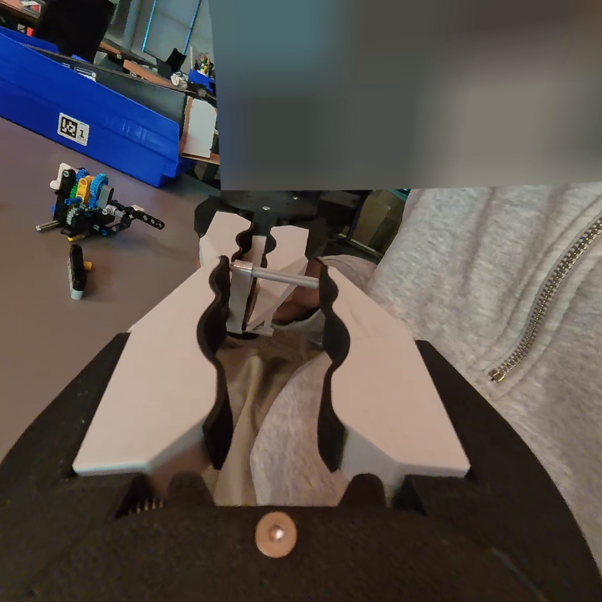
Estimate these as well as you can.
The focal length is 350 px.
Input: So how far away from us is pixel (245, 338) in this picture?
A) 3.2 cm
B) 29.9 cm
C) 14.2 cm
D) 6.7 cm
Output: B)
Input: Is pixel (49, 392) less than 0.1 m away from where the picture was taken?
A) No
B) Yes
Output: A)
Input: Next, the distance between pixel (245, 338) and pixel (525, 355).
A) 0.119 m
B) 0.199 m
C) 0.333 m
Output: B)
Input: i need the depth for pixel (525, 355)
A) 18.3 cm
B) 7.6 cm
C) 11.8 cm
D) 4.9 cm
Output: A)
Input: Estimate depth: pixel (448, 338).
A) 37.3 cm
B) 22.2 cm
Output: B)
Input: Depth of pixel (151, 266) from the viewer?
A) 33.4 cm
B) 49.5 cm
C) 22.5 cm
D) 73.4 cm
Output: A)
